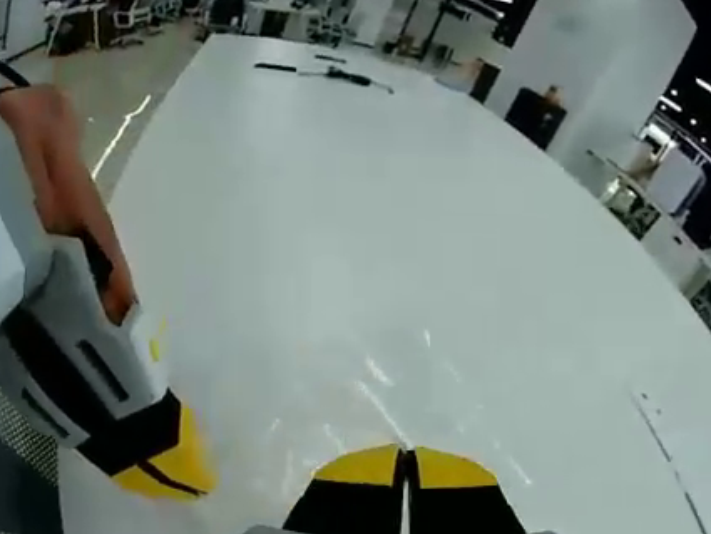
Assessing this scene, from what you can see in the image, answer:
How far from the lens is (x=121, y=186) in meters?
0.34

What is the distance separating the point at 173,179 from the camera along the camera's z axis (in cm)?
37.2

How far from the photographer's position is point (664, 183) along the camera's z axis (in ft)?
4.83

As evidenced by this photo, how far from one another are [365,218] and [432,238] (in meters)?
0.09

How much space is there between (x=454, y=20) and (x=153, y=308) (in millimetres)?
5240

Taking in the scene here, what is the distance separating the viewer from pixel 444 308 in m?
0.35

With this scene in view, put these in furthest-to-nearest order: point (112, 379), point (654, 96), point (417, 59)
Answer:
1. point (417, 59)
2. point (654, 96)
3. point (112, 379)

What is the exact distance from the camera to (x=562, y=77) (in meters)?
1.75

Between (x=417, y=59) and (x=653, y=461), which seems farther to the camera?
(x=417, y=59)

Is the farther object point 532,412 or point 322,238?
point 322,238

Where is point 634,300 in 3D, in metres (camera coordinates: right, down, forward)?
(0.523, 0.065, 0.512)

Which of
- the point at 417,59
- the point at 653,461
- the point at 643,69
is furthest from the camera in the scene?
the point at 417,59

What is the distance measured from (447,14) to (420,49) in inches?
26.80

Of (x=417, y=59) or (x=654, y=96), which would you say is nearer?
(x=654, y=96)

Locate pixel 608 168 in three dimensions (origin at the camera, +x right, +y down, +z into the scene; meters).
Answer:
(1.745, -0.711, 1.941)

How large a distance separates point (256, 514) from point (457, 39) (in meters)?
5.30

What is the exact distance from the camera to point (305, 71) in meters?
0.87

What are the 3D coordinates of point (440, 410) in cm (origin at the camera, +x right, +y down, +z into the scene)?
(6.6, 11.7, 26.2)

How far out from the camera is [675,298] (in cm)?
61.0

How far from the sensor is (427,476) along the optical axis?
0.257 ft

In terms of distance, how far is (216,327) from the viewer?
261 mm

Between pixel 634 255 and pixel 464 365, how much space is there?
0.73 m

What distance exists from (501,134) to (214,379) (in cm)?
110.1
